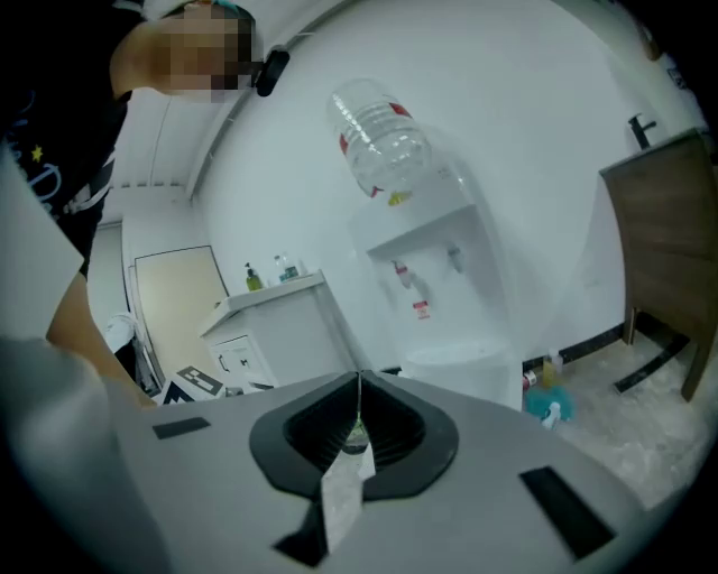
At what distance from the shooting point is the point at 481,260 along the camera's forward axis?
0.299 meters

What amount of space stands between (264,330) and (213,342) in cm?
61.6

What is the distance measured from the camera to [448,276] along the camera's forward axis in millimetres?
345

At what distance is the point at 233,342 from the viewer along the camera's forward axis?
65.6 centimetres

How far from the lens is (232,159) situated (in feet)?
3.894

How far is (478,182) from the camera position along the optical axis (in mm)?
484

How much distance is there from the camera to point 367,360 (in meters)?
0.894

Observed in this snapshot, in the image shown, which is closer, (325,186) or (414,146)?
(414,146)

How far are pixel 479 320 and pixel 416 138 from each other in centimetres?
48.1

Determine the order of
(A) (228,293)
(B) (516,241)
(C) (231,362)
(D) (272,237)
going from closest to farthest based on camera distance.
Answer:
1. (B) (516,241)
2. (C) (231,362)
3. (D) (272,237)
4. (A) (228,293)

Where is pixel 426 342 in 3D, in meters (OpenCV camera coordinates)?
(0.168, 0.142, 0.400)

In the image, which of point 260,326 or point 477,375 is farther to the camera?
point 260,326

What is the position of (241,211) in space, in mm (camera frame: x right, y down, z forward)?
(-1019, -645, 1212)

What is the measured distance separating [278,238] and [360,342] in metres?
0.836

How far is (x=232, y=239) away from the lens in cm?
136.7

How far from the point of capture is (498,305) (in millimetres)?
295

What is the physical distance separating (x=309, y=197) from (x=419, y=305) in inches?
32.58

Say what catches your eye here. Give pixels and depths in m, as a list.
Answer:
- dispenser [432, 270]: 0.358 m
